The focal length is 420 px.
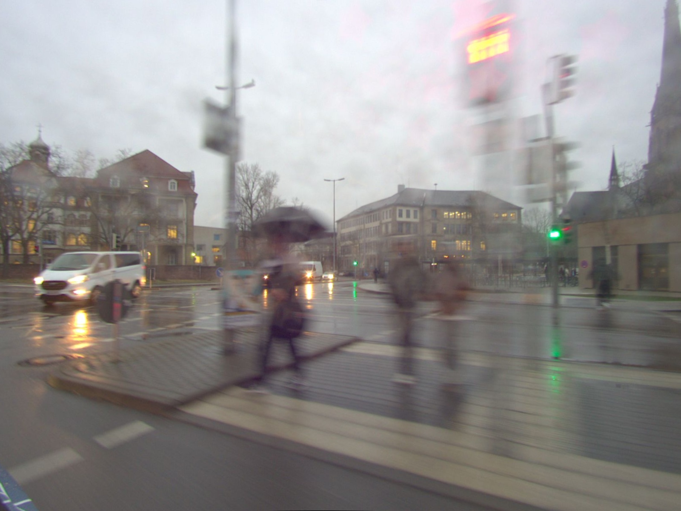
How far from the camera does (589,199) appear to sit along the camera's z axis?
30233mm

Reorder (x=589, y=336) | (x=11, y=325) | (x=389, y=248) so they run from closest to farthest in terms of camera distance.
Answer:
(x=389, y=248) → (x=11, y=325) → (x=589, y=336)

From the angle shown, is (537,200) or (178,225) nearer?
(537,200)

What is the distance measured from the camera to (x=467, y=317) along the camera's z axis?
5.04 meters

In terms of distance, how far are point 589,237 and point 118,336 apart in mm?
29834

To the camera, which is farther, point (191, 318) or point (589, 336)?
point (589, 336)

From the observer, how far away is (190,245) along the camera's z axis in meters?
77.3

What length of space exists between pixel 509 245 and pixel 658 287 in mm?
8665

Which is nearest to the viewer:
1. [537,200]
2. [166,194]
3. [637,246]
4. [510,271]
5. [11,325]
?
[510,271]

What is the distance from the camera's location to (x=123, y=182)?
2406 inches

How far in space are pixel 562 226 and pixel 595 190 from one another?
1573 cm

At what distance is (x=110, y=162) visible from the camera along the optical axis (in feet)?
209

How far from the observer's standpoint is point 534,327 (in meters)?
6.01

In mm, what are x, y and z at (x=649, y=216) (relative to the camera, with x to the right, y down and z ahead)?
(18770, -2337, 26594)

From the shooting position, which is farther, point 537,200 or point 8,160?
point 8,160

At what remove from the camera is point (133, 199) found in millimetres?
62260

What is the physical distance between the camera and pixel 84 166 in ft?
200

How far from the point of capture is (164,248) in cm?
7558

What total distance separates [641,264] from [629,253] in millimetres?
928

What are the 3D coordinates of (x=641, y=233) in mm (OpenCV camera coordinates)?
(18643, -1359, 27129)

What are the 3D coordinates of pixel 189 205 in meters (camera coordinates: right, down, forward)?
(-28.02, -8.99, 77.49)

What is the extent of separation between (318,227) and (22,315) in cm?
1268

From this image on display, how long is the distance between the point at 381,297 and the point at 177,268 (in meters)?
64.1
